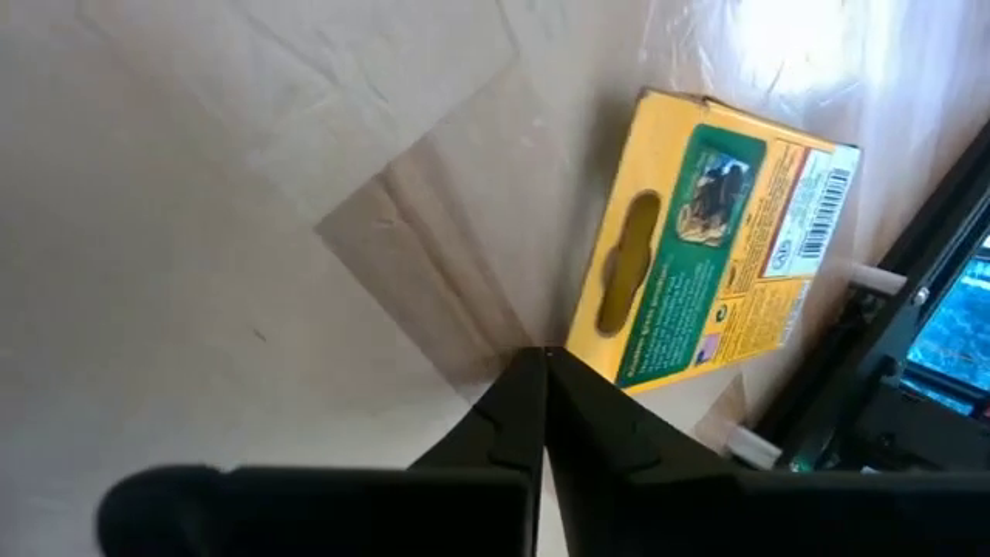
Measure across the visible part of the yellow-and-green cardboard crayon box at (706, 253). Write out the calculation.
Actual span ≈ 7.1 cm
Endpoints: (663, 384), (753, 116)
Apparent span = √((753 - 663)² + (384 - 116)²) = 283 px
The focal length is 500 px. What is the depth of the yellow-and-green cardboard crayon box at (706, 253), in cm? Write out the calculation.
Distance from the camera = focal length · actual span / apparent span = 500 · 7.1 / 283 = 12.5 cm
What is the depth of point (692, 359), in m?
0.141
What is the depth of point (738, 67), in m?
0.122
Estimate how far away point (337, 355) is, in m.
0.083
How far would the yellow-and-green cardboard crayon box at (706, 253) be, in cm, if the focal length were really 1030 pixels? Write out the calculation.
Distance from the camera = focal length · actual span / apparent span = 1030 · 7.1 / 283 = 25.8 cm
